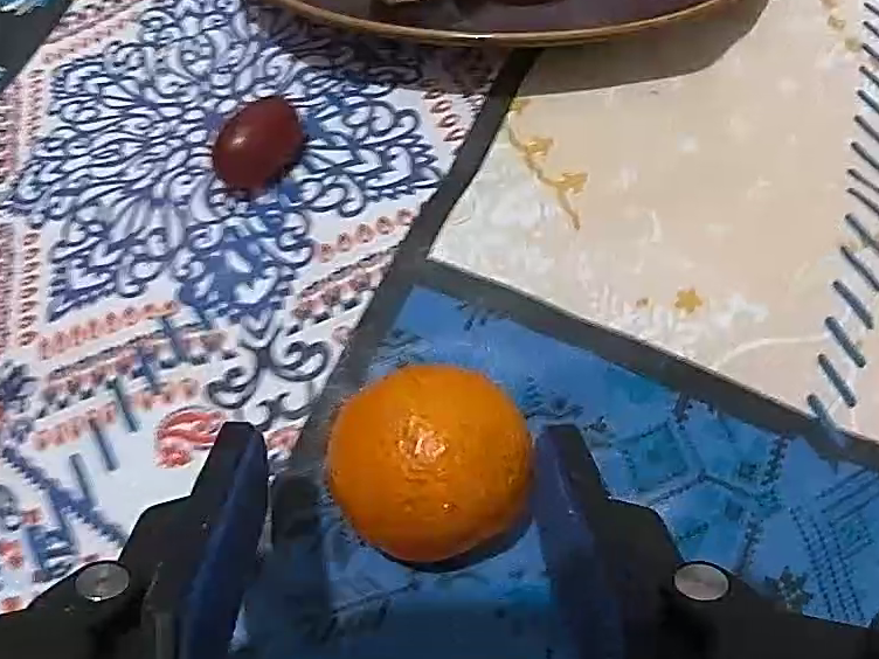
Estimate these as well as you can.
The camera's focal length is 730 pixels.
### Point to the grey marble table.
Not in the image

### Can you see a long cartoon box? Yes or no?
No

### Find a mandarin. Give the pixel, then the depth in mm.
x=430, y=464, 115 mm

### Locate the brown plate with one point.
x=648, y=11

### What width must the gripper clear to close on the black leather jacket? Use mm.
Black leather jacket not found

